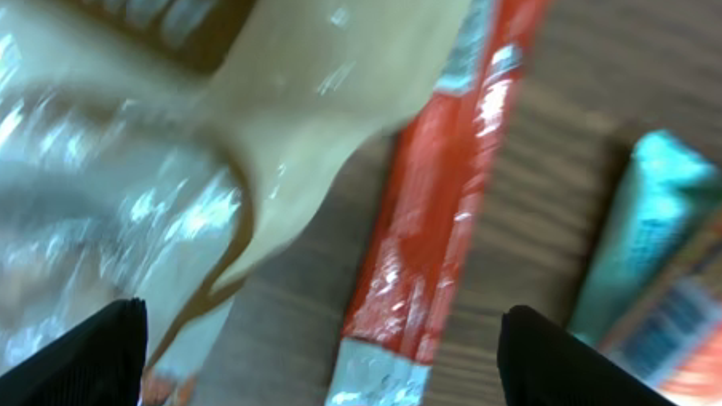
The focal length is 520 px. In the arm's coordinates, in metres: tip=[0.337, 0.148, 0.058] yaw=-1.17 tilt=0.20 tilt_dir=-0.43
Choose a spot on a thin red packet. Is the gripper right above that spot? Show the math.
Thin red packet: at (449, 143)
Where the gripper would land: (295, 194)
Offset right in the picture: about 0.043 m
Offset up in the picture: about 0.019 m
Picture right, in the arm's axes = (cos(yaw), sin(yaw)) = (cos(-1.17), sin(-1.17)) = (0.390, -0.921)
Picture up, in the arm's axes = (-sin(yaw), cos(yaw)) = (0.921, 0.390)
Move = offset right * picture right + offset up * picture up = 0.043 * (0.390, -0.921) + 0.019 * (0.921, 0.390) = (0.034, -0.032) m
Goal = tip + move = (0.337, 0.148) + (0.034, -0.032) = (0.371, 0.116) m
Length of the move = sqrt(0.034^2 + (-0.032)^2) = 0.047 m
Lined up (within 0.02 m)? 0.047 >= 0.02, so no
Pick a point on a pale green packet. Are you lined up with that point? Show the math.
Pale green packet: at (673, 189)
Where the gripper would land: (295, 194)
Offset right in the picture: about 0.105 m
Offset up in the picture: about 0.007 m
Picture right, in the arm's axes = (cos(yaw), sin(yaw)) = (cos(-1.17), sin(-1.17)) = (0.390, -0.921)
Picture up, in the arm's axes = (-sin(yaw), cos(yaw)) = (0.921, 0.390)
Move = offset right * picture right + offset up * picture up = 0.105 * (0.390, -0.921) + 0.007 * (0.921, 0.390) = (0.047, -0.094) m
Goal = tip + move = (0.337, 0.148) + (0.047, -0.094) = (0.384, 0.054) m
Length of the move = sqrt(0.047^2 + (-0.094)^2) = 0.105 m
Lined up (within 0.02 m)? 0.105 >= 0.02, so no
